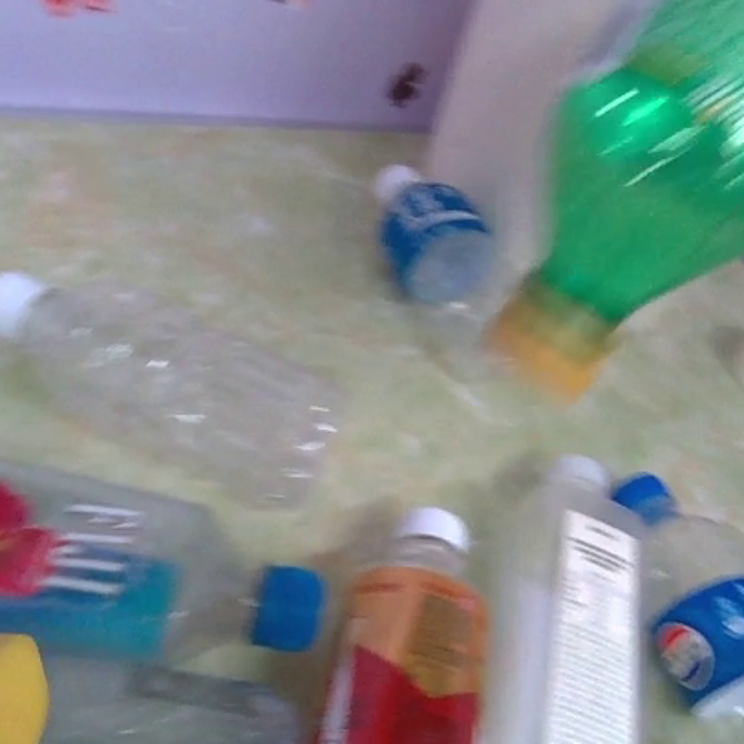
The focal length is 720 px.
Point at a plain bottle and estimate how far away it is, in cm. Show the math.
Location: (125, 359)
Edge pixels: (121, 439), (182, 307)
Apparent size = sqrt((182 - 121)^2 + (439 - 307)^2) = 145 px
Physical size ≈ 6.4 cm
Distance = focal length * physical size / apparent size = 720 * 6.4 / 145 = 31.8 cm
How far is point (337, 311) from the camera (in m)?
0.435
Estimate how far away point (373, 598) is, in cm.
26.3
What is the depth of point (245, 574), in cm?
26.4
